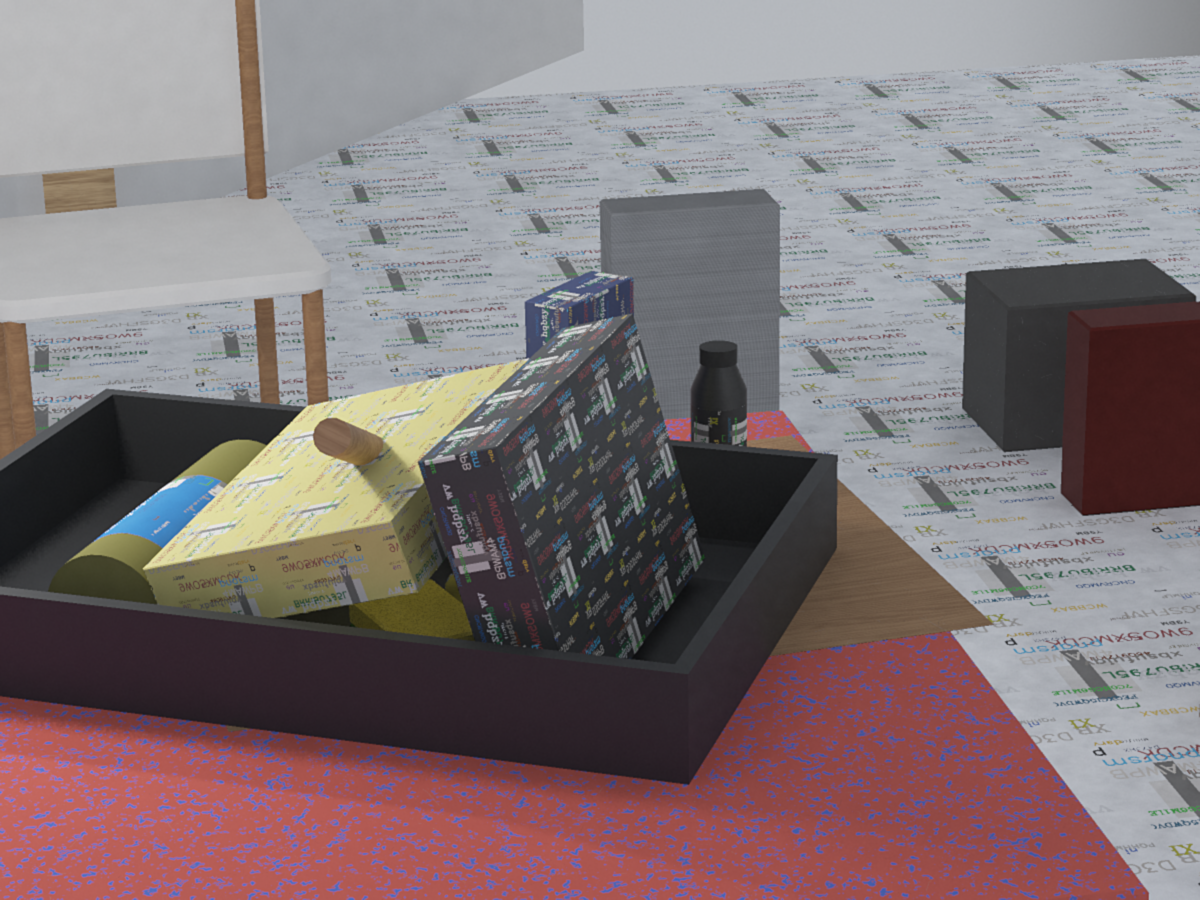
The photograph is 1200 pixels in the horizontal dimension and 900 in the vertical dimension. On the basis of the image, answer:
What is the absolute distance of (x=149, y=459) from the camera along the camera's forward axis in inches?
86.61

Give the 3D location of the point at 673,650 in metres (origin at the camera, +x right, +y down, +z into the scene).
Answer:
(0.050, 0.137, 1.879)

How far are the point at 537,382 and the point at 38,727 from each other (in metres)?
0.397

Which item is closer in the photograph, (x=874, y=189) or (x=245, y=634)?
(x=245, y=634)

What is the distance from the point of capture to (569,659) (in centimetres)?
169.5

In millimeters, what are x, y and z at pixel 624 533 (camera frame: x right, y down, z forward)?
(17, 56, 1860)

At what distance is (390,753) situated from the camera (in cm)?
174.7

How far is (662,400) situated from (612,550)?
2158 millimetres

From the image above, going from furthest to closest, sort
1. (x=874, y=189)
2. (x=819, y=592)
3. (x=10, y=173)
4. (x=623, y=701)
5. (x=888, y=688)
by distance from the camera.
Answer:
(x=874, y=189) → (x=10, y=173) → (x=819, y=592) → (x=888, y=688) → (x=623, y=701)

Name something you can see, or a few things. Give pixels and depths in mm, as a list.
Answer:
- bottle (718, 396): 2143 mm

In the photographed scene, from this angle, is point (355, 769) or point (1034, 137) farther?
point (1034, 137)

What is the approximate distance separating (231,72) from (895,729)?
227.9 cm

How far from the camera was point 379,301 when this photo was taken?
16.333 feet

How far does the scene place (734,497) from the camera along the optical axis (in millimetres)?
2053

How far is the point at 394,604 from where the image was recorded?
1897 mm

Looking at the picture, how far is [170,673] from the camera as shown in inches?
70.42

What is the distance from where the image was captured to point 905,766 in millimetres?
1716

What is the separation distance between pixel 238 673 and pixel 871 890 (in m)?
0.451
